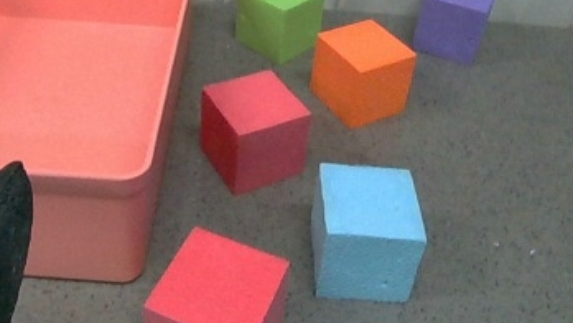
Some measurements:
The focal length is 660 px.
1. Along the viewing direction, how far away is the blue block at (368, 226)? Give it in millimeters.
386 millimeters
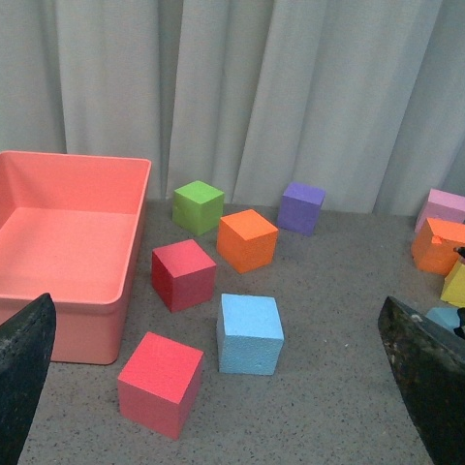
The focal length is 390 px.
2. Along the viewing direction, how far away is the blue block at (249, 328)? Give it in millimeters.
389 millimeters
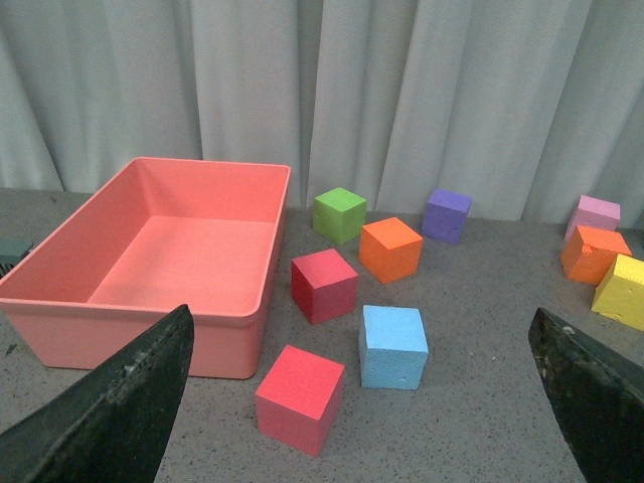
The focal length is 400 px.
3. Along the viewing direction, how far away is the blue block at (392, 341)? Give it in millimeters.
388 millimeters
